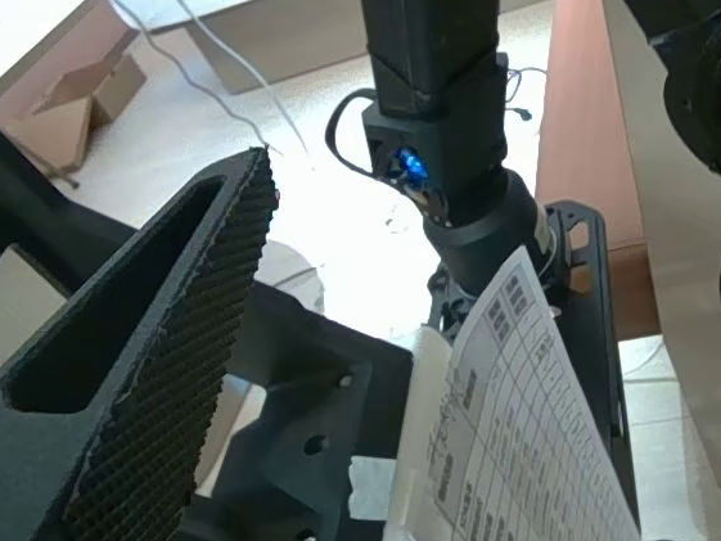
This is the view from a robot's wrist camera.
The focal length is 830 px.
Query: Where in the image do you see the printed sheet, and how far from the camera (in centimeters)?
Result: 512,459, 32.3 cm
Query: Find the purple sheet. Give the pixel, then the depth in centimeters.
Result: I can't spot any purple sheet.
